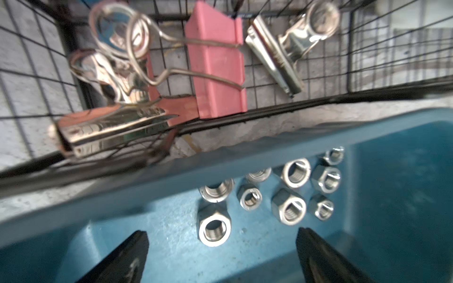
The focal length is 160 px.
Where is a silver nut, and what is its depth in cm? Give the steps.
Pixel: (326, 176)
Edge pixels: (323, 193), (328, 166)
Apparent size = sqrt((328 - 323)^2 + (193 - 166)^2) = 27 px
True size ≈ 2.2 cm
Depth = focal length * true size / apparent size = 160 * 2.2 / 27 = 13.0 cm
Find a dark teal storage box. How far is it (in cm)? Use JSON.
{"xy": [389, 227], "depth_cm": 12.0}
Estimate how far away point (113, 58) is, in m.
0.069
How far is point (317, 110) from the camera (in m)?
0.130
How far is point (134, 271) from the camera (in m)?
0.080
